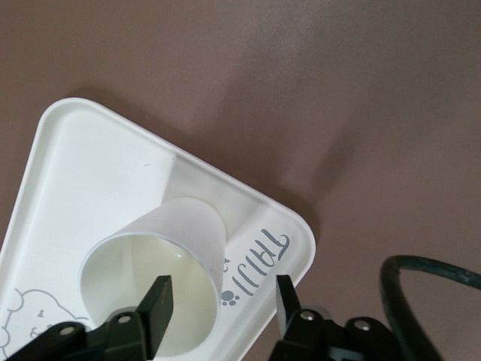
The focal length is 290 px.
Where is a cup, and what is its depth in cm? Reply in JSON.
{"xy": [177, 240], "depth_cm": 14.4}
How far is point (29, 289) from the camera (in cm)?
26.1
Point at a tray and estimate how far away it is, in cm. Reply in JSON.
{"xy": [99, 171], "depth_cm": 22.0}
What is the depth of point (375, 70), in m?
0.184
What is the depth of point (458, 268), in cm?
21.5
